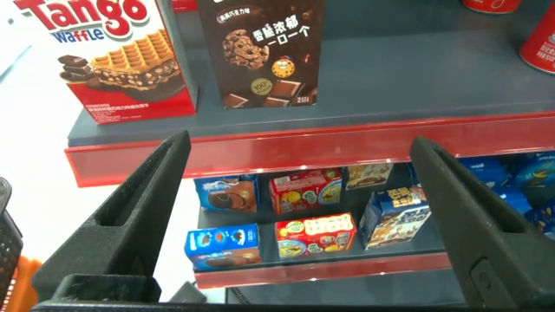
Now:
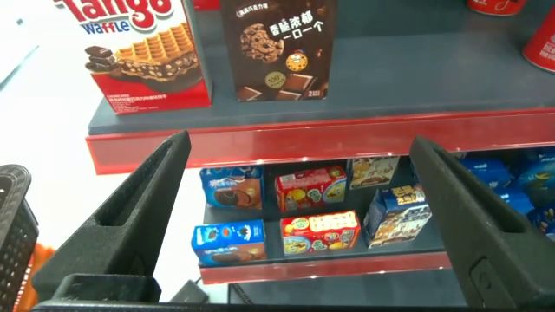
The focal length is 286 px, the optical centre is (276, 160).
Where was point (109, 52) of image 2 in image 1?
[84, 61]
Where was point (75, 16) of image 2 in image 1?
[44, 25]
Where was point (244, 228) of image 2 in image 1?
[237, 232]
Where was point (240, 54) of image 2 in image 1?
[223, 60]
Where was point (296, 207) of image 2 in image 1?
[291, 209]
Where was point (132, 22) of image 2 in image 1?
[106, 29]
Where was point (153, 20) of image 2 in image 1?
[128, 27]
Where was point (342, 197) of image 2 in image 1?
[337, 198]
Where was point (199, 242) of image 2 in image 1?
[193, 247]
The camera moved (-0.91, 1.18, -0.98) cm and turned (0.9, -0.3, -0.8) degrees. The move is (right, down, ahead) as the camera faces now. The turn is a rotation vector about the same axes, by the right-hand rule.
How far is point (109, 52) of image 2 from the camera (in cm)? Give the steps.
Same point in image 1: (84, 61)
Lens distortion: small
Corrected for the turn = (84, 61) rotated by (-0.9, 0.3, 0.8) degrees = (89, 64)
Parallax in x = 89 - 109 = -20 px
Pixels from centre = 89 - 276 = -187 px
Depth = (focal length * move right - pixels from centre * move ahead) / parallax = (286 * (-0.91) - (-187) * (-0.98)) / (-20) = (-260.26 - 183.26) / (-20) = -443.52 / (-20) = 22.2 cm
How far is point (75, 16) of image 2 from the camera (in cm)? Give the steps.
Same point in image 1: (44, 25)
Lens distortion: small
Corrected for the turn = (44, 25) rotated by (-0.9, 0.3, 0.8) degrees = (50, 28)
Parallax in x = 50 - 75 = -25 px
Pixels from centre = 50 - 276 = -226 px
Depth = (focal length * move right - pixels from centre * move ahead) / parallax = (286 * (-0.91) - (-226) * (-0.98)) / (-25) = (-260.26 - 221.48) / (-25) = -481.74 / (-25) = 19.3 cm
